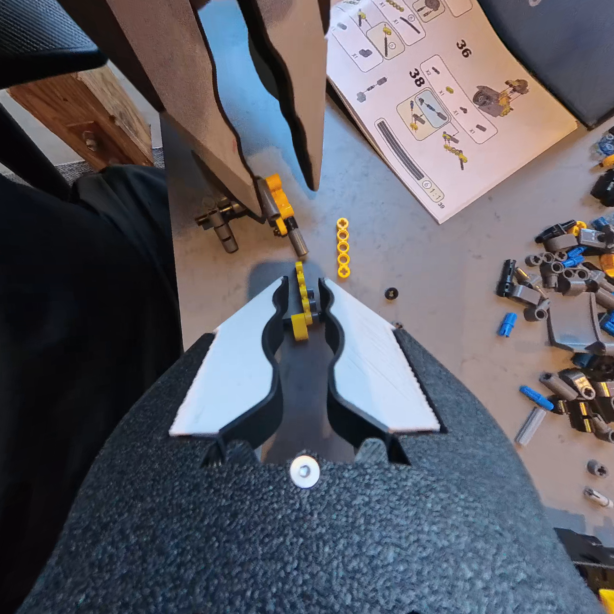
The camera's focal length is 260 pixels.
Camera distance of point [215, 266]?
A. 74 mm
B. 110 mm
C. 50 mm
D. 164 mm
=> D.
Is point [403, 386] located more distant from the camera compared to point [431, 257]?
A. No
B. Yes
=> A.
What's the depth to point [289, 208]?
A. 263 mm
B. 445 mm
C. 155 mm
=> C.
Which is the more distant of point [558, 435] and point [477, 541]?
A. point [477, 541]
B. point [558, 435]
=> B.
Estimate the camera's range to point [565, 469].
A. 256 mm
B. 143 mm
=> B.
